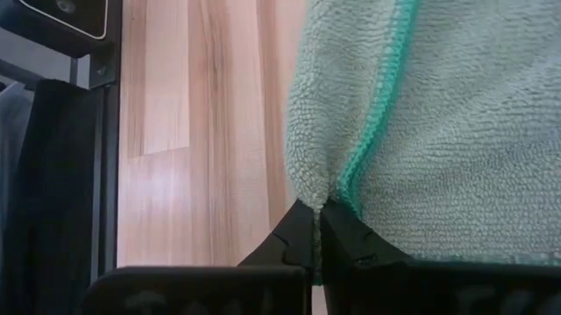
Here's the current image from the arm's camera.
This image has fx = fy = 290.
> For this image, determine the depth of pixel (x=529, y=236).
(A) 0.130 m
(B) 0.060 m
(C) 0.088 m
C
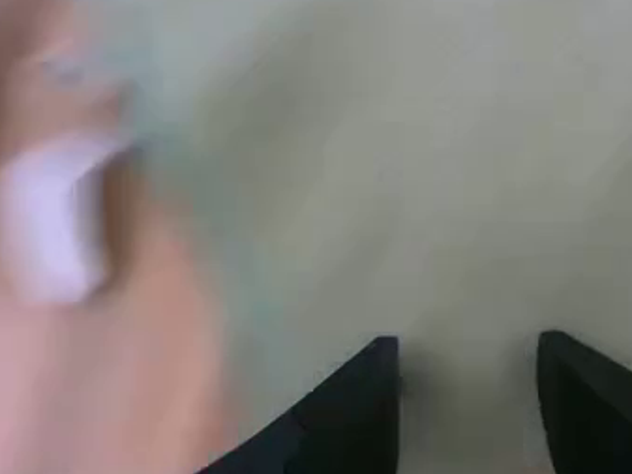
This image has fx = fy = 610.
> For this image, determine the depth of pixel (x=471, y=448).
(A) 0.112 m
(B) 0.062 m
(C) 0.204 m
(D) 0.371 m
A
